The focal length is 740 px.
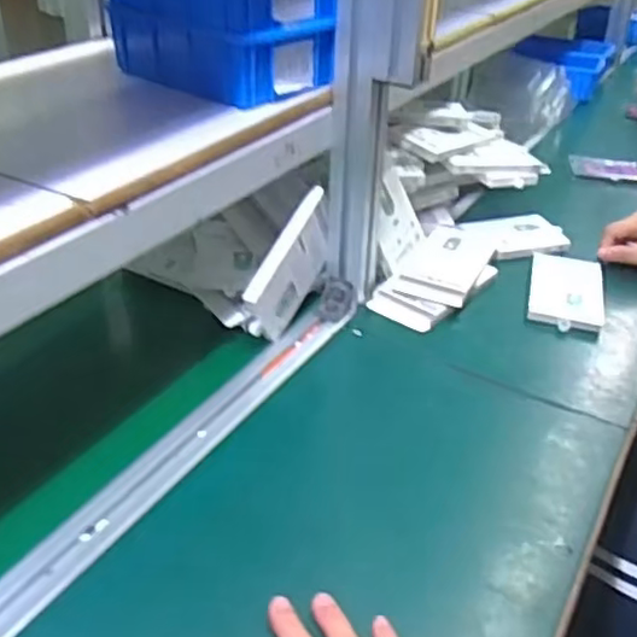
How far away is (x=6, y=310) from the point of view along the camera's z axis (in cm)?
44.2

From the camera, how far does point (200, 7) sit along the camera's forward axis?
0.61 meters

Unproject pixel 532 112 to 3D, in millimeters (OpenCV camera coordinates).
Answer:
(369, -355, 1259)

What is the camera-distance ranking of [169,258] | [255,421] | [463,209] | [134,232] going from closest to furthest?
[134,232] → [255,421] → [169,258] → [463,209]

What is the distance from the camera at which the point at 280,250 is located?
0.70 m

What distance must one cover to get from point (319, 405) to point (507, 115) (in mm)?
776

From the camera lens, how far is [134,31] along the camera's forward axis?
2.235ft

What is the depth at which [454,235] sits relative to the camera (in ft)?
2.89

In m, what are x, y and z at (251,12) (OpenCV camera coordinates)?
(-0.054, -0.246, 0.590)

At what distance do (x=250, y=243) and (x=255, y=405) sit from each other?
18.7cm

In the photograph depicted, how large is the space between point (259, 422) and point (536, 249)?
426 mm

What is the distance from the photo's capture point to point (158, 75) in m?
0.68

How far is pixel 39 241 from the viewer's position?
17.73 inches

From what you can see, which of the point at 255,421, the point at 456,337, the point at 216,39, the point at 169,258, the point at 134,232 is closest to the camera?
the point at 134,232

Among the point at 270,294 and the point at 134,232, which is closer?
the point at 134,232

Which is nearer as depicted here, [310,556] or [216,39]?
[216,39]

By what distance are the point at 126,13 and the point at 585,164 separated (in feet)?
2.42

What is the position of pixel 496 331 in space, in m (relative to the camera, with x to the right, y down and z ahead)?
(0.185, 0.013, 0.766)

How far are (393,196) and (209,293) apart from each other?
0.24m

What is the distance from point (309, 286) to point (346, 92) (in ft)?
0.65

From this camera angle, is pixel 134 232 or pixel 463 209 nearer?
pixel 134 232

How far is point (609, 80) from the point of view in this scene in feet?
5.31

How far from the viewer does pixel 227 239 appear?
2.547ft
